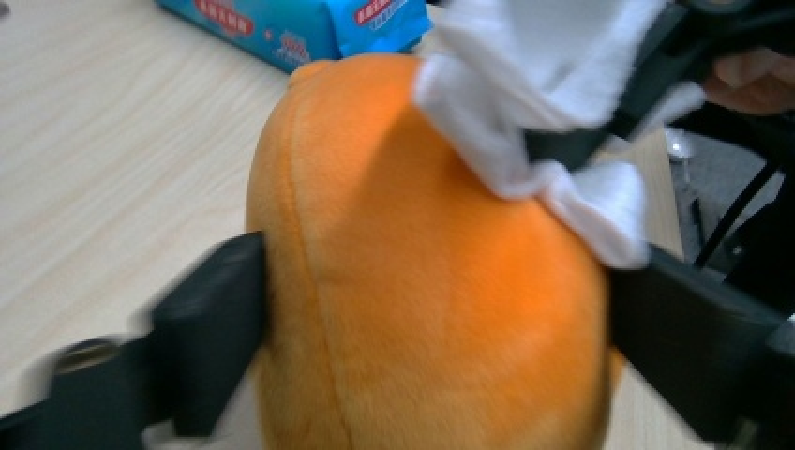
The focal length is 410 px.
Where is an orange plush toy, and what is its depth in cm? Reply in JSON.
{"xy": [437, 347], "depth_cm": 6.7}
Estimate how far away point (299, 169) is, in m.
0.078
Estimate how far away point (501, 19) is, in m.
0.062
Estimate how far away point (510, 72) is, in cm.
6.3
